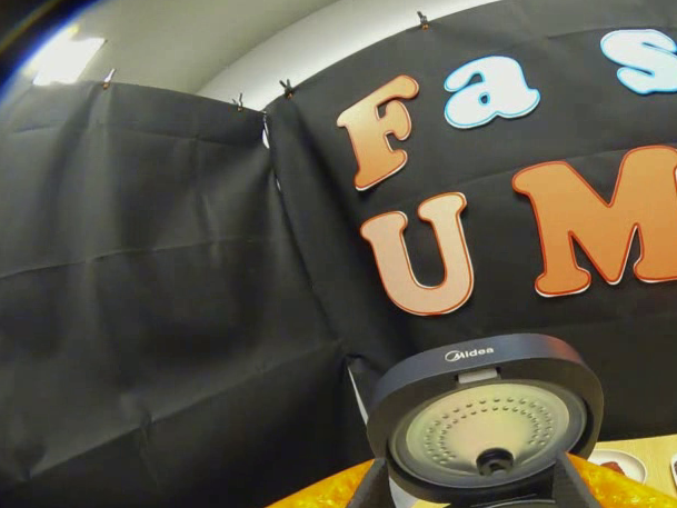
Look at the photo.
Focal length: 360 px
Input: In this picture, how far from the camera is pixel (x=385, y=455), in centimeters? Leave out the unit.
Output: 28.8
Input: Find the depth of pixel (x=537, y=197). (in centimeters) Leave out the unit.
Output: 62.2
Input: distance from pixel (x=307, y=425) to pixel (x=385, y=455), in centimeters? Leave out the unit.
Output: 65.4
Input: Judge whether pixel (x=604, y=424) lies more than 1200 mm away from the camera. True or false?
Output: False.
